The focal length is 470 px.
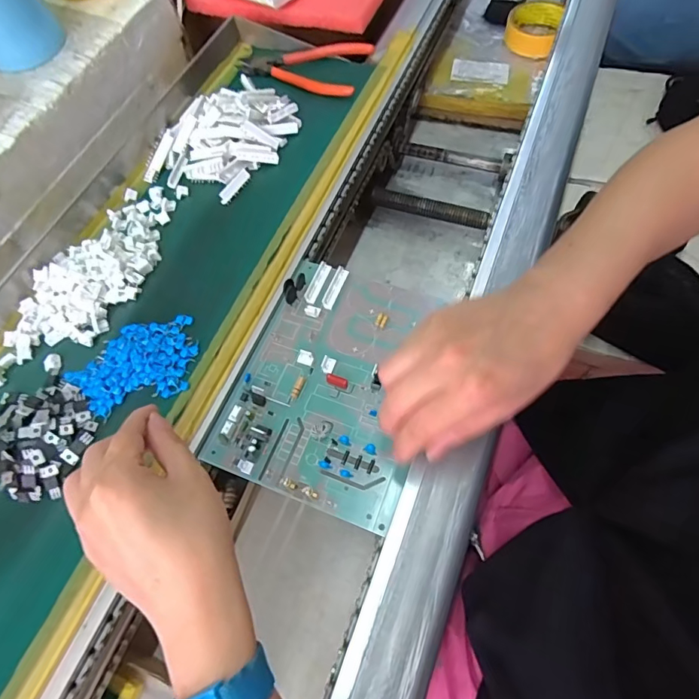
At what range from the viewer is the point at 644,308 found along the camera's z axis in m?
0.59

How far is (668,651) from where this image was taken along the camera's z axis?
24.5 cm

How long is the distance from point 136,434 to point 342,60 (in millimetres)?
461

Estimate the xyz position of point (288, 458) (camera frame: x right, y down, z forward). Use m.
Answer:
(-0.044, 0.078, 0.341)

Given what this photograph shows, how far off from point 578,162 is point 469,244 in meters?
0.34

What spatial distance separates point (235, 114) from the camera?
0.45 m

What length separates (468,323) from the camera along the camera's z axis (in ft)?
0.89

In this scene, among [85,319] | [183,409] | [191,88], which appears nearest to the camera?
[183,409]

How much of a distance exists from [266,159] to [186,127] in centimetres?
9.0

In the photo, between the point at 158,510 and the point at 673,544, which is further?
the point at 673,544

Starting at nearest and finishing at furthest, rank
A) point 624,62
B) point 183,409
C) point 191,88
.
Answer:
point 183,409 < point 191,88 < point 624,62

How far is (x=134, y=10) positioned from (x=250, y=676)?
610 millimetres

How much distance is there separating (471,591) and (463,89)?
579mm

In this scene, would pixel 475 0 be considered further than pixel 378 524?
Yes

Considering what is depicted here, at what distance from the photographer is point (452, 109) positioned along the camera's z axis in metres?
0.61

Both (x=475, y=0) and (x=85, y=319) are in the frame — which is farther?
(x=475, y=0)

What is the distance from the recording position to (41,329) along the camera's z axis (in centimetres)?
39.0

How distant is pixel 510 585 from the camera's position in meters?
0.37

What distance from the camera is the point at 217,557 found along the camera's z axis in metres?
0.23

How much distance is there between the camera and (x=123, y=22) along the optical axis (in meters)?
0.49

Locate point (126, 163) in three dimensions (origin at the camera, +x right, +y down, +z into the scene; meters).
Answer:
(-0.228, -0.190, 0.477)

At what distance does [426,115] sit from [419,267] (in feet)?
0.80

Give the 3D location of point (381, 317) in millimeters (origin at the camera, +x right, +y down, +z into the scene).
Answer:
(26, -26, 382)
